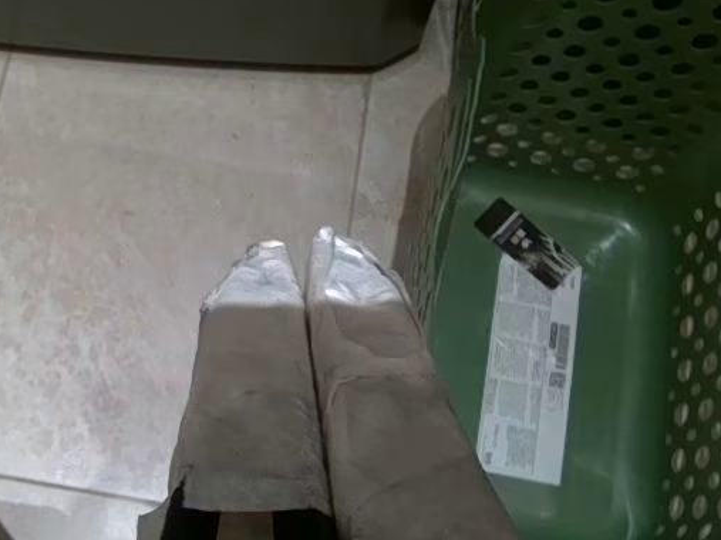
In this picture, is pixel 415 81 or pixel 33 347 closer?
pixel 33 347

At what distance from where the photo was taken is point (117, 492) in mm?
718

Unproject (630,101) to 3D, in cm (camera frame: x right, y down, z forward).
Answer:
(19.7, -12.6, 72.8)

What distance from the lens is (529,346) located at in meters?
0.811

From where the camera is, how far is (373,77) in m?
0.880

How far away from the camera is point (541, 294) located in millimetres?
827

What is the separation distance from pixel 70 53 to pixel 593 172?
1.585 ft

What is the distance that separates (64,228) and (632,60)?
474 mm

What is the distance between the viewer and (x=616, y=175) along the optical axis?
2.690 feet

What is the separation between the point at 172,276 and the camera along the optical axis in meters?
0.787

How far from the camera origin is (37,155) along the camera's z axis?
0.807m

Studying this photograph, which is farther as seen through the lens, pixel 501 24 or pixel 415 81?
pixel 415 81

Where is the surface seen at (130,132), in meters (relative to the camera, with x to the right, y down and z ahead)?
(-0.213, -0.127, 0.827)

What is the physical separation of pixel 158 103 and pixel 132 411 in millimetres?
290

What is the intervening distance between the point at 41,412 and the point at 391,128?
15.89 inches

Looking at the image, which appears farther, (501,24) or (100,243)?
(100,243)

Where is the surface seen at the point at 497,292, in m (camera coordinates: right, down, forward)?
(0.113, 0.019, 0.823)

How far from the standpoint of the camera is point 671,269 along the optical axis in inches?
32.19

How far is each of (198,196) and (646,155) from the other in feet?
1.232

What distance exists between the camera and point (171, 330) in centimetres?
76.9

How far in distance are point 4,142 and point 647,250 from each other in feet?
1.896
